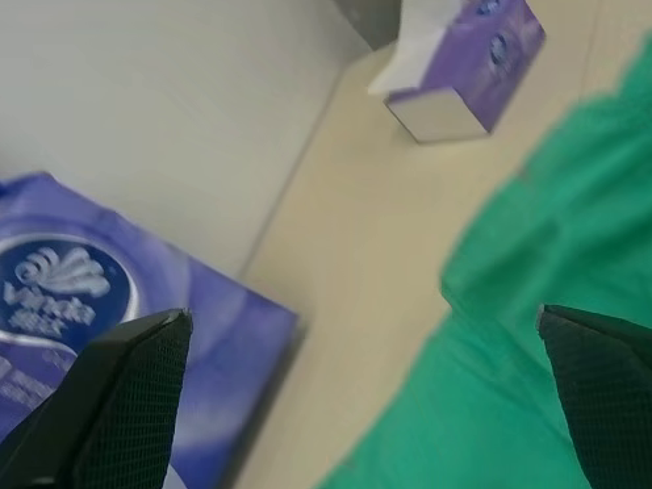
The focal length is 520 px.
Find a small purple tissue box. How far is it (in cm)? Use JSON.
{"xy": [485, 53], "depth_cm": 44.8}
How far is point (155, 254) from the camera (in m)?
0.447
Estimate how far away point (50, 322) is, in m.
0.409
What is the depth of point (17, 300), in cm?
40.7
